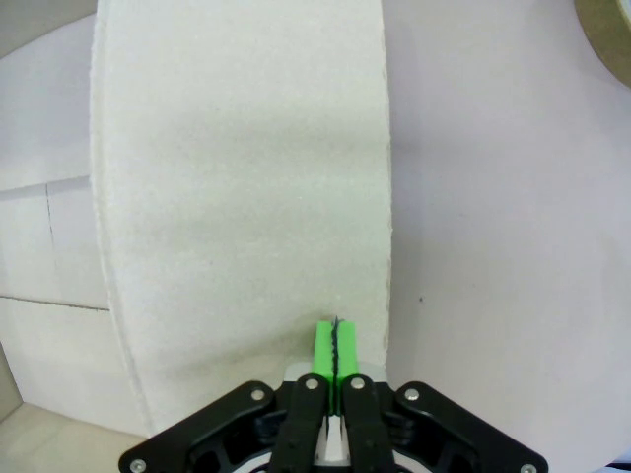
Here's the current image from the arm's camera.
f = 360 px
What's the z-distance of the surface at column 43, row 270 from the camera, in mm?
~221 mm
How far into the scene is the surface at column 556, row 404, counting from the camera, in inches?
~9.1 in
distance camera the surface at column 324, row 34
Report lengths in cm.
~13.0 cm
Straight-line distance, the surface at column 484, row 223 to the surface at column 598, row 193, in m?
~0.103 m
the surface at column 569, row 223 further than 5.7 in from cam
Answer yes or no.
yes
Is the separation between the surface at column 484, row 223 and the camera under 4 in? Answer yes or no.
no
